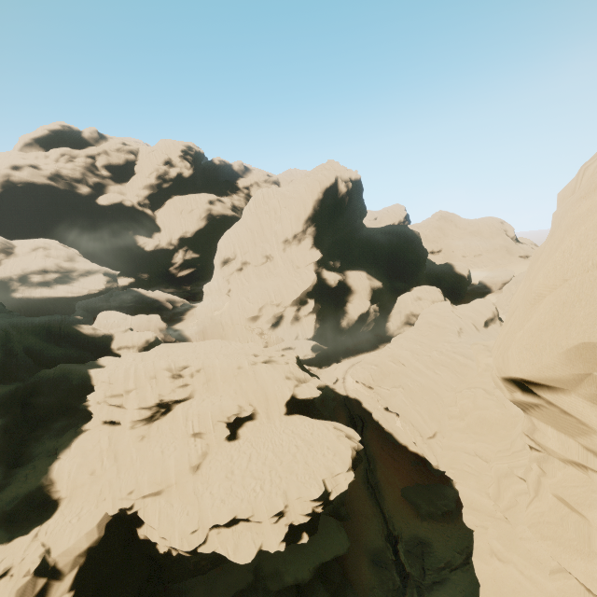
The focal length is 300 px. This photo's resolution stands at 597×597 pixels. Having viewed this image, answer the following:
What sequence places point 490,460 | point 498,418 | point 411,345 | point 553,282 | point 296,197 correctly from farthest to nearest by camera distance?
1. point 296,197
2. point 411,345
3. point 498,418
4. point 490,460
5. point 553,282

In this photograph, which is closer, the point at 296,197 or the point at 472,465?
the point at 472,465

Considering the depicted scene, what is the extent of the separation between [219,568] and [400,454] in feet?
84.7

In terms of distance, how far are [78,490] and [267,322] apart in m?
49.0

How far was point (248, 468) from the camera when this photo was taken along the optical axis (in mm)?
21875

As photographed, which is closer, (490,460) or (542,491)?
(542,491)

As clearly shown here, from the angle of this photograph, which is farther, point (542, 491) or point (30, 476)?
point (30, 476)

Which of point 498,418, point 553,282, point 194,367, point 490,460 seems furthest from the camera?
point 194,367

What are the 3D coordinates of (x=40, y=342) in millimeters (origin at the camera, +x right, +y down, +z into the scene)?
(-33752, 5798, 39062)

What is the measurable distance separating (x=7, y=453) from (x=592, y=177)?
3765cm

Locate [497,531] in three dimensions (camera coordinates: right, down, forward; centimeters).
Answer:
(861, 1006, 1290)

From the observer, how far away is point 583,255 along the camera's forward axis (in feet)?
16.8

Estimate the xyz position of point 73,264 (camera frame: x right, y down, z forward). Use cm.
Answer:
(-5957, -900, 7894)

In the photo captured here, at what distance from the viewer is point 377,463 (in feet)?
136

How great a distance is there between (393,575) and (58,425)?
35.2m

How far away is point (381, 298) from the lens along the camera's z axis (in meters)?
77.1

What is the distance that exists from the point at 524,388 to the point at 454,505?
36.9 m

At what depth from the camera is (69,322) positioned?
1849 inches

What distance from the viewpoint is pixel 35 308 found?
7375cm

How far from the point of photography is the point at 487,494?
50.9ft

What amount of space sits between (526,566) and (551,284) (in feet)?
40.8

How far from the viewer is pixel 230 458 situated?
23.3m

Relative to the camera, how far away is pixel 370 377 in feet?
170
